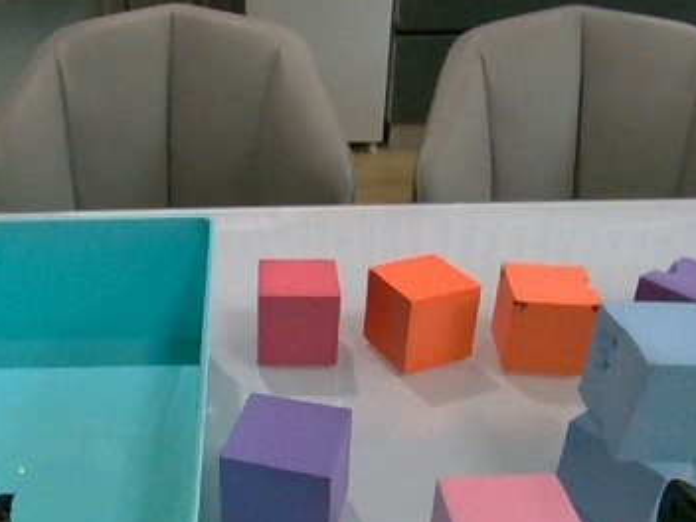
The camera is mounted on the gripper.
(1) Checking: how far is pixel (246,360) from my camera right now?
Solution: It's 58.1 cm away.
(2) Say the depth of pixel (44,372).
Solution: Depth: 55.0 cm.
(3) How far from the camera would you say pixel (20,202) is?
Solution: Close to 93.8 cm.
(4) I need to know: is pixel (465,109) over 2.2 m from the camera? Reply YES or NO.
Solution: NO.
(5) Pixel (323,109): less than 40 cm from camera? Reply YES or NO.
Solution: NO.
